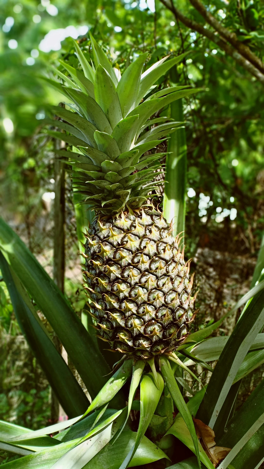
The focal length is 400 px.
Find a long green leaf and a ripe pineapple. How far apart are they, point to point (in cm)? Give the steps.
Long green leaf: at (175, 174), depth ~ 54.5 cm
Ripe pineapple: at (124, 205), depth ~ 44.0 cm
Gap in the image plane ~ 8.5 cm
Depth gap = 54.5 - 44.0 = 10.5 cm
Straight-line distance = sqrt(gap in the image plane**2 + depth gap**2) = sqrt(8.5**2 + 10.5**2) = 13.5 cm
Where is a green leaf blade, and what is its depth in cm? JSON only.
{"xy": [107, 96], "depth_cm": 41.4}
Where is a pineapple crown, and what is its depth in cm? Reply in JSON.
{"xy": [114, 129], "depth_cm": 41.8}
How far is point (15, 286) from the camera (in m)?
0.523
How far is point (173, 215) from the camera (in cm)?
53.2
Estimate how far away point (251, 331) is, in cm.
41.8
